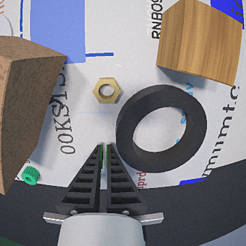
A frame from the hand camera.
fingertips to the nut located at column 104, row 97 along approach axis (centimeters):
0.6
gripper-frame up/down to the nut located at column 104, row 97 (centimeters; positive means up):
+6.5
